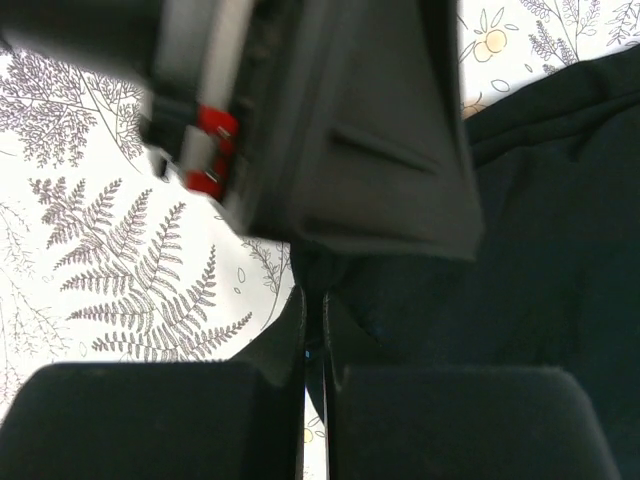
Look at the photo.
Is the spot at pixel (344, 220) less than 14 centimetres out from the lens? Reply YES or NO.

YES

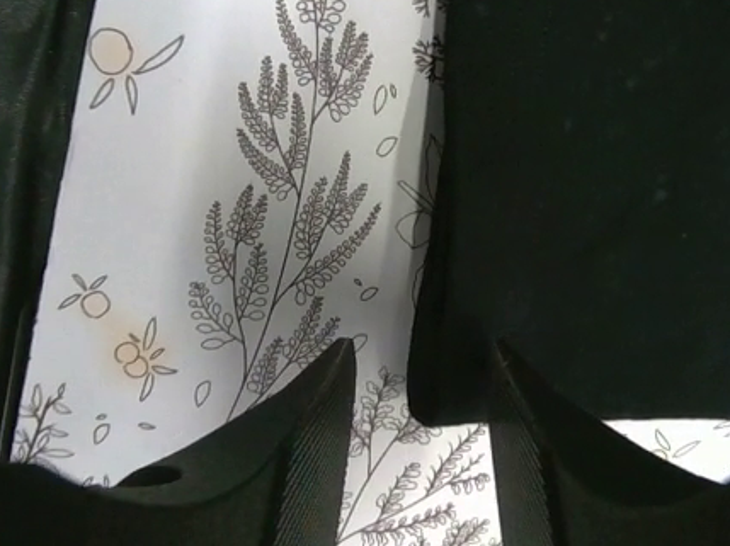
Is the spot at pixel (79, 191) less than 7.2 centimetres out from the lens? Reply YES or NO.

NO

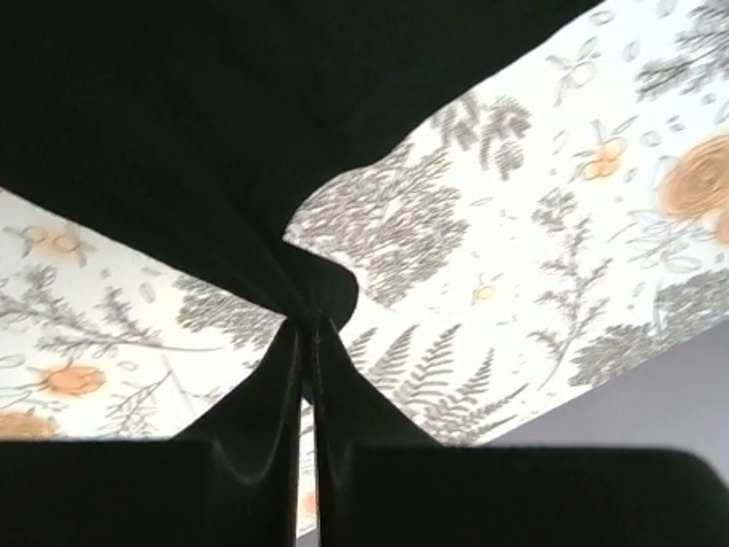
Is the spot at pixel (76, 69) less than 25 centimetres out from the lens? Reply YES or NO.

YES

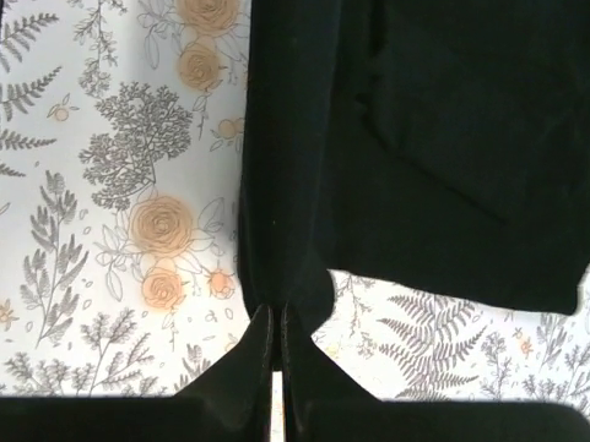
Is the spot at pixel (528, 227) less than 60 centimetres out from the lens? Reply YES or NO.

YES

